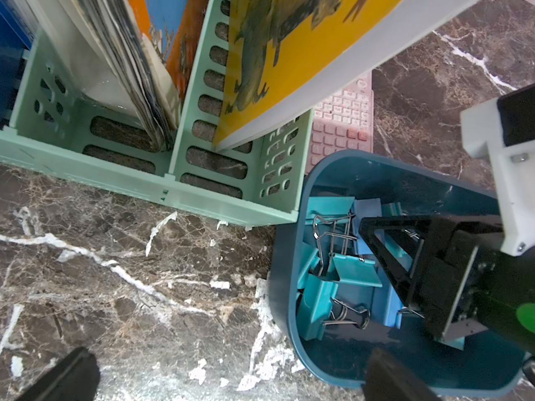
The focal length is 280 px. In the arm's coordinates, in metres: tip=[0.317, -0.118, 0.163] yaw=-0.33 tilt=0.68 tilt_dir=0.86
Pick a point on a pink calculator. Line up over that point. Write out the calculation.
Pink calculator: pixel (345, 112)
Spot straight below the gripper: (177, 295)
Offset right in the picture ≈ 0.159 m
Offset up in the picture ≈ 0.163 m
Picture right, in the arm's axes = (cos(yaw), sin(yaw)) = (cos(-0.33), sin(-0.33)) = (0.946, -0.324)
Picture up, in the arm's axes = (-sin(yaw), cos(yaw)) = (0.324, 0.946)
Move = offset right * picture right + offset up * picture up = 0.159 * (0.946, -0.324) + 0.163 * (0.324, 0.946) = (0.203, 0.103) m
Target = tip + move = (0.317, -0.118) + (0.203, 0.103) = (0.520, -0.015) m
Distance to move = sqrt(0.203^2 + 0.103^2) = 0.228 m
Lined up to begin with (within 0.02 m)? 0.228 >= 0.02, so no
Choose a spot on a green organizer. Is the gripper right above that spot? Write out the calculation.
Green organizer: pixel (269, 186)
Spot straight below the gripper: (177, 295)
Offset right in the picture ≈ 0.067 m
Offset up in the picture ≈ 0.084 m
Picture right, in the arm's axes = (cos(yaw), sin(yaw)) = (cos(-0.33), sin(-0.33)) = (0.946, -0.324)
Picture up, in the arm's axes = (-sin(yaw), cos(yaw)) = (0.324, 0.946)
Move = offset right * picture right + offset up * picture up = 0.067 * (0.946, -0.324) + 0.084 * (0.324, 0.946) = (0.091, 0.058) m
Target = tip + move = (0.317, -0.118) + (0.091, 0.058) = (0.408, -0.060) m
Distance to move = sqrt(0.091^2 + 0.058^2) = 0.108 m
Lined up (within 0.02 m)? 0.108 >= 0.02, so no
